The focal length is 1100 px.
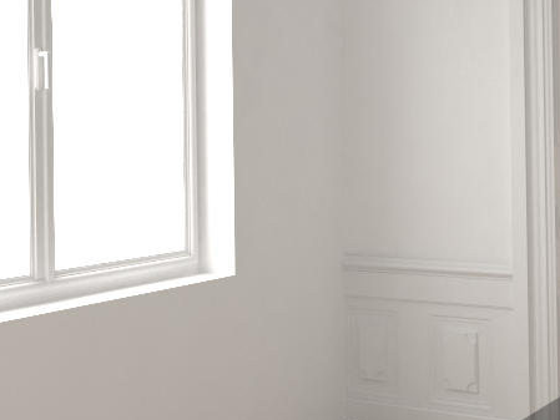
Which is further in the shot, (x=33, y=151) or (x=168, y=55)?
(x=168, y=55)

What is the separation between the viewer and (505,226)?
191 inches

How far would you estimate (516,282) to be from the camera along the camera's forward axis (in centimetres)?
479

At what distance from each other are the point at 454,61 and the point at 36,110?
1.98m

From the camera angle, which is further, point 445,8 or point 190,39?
point 445,8

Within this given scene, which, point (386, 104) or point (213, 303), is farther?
point (386, 104)

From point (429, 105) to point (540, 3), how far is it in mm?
695

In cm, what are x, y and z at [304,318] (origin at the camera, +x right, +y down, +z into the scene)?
(11, 49, 504)

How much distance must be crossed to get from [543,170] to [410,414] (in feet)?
4.28

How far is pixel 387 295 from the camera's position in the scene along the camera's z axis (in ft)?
17.0

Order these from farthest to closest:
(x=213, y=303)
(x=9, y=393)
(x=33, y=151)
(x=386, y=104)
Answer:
(x=386, y=104) → (x=213, y=303) → (x=33, y=151) → (x=9, y=393)

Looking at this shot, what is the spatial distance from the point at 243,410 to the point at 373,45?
1780mm

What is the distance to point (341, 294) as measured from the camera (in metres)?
5.30

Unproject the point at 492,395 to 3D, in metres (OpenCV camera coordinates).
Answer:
(0.94, 0.82, 4.94)

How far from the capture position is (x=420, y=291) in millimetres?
5083

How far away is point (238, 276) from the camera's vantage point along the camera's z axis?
461 cm

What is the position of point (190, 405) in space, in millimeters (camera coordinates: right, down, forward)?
(-346, 754, 4367)

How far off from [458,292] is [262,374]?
3.14ft

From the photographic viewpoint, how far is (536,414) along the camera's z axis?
6.75 feet

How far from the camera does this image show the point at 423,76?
502 centimetres

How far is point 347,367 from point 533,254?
1116 millimetres

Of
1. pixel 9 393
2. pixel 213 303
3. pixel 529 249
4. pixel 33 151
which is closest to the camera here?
pixel 9 393

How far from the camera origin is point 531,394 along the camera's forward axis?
4818 millimetres
